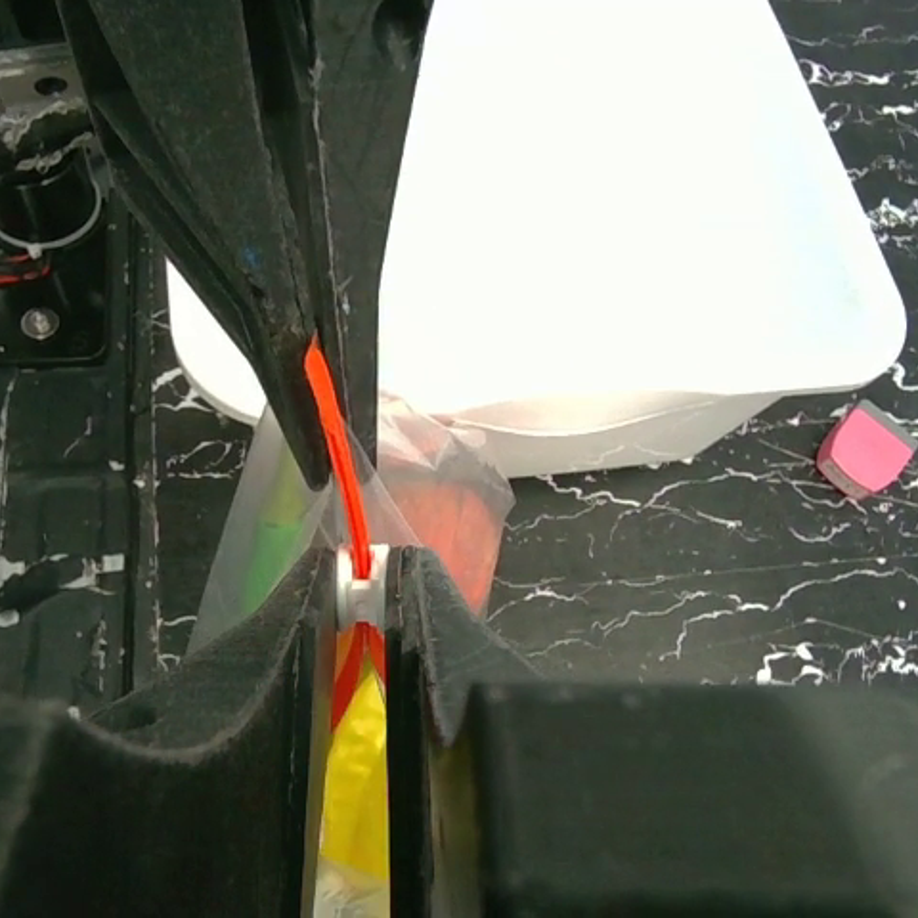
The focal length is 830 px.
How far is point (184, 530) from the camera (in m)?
0.427
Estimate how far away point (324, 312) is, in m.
0.138
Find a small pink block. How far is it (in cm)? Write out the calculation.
Pixel: (867, 448)
Edges: (837, 425), (893, 481)
Size in pixels = √((893 − 837)² + (481 − 425)²) = 79 px
True size ≈ 4.5 cm
Distance from the camera = focal length × true size / size in pixels = 830 × 4.5 / 79 = 47.3 cm
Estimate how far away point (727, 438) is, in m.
0.499
